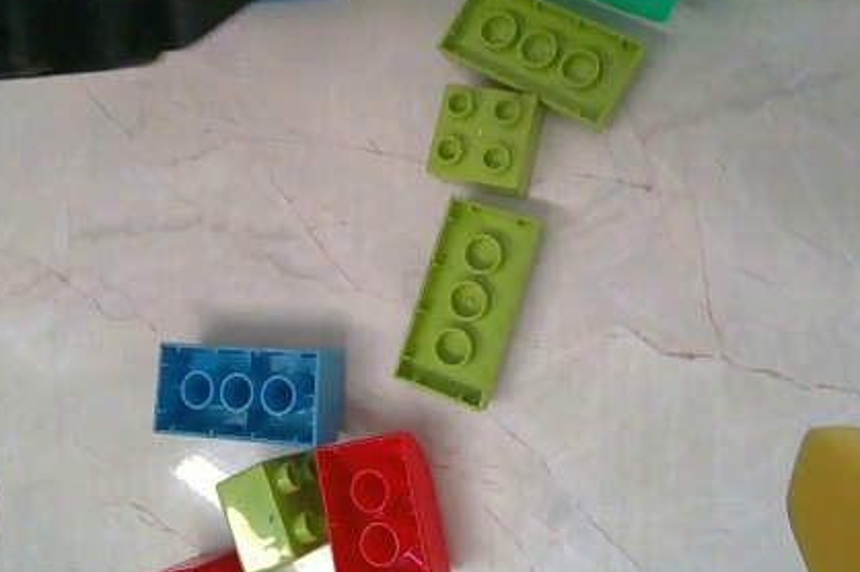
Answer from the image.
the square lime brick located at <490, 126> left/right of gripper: Right
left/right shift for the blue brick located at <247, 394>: Left by 4.7 centimetres
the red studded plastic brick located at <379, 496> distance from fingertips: 17.4 centimetres
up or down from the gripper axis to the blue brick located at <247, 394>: Down
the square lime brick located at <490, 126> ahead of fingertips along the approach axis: 17.9 centimetres
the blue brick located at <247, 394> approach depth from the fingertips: 15.4 centimetres
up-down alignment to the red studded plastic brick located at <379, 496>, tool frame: Down by 13.2 centimetres
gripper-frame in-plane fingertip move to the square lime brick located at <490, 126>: Right by 3.7 centimetres / down by 3.3 centimetres
